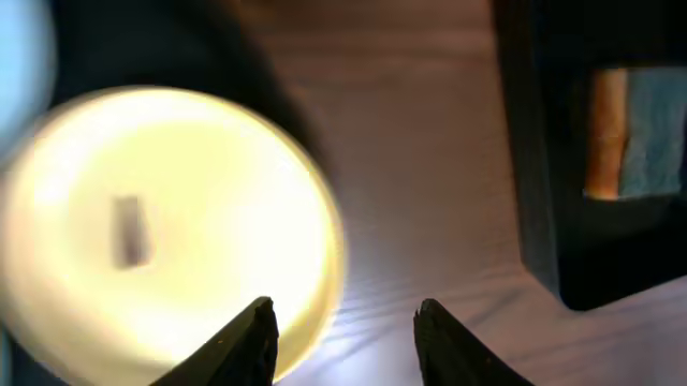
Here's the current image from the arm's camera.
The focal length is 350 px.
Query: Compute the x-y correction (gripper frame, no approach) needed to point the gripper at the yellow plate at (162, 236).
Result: left by 0.108 m, down by 0.041 m
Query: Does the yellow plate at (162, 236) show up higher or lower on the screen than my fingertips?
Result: higher
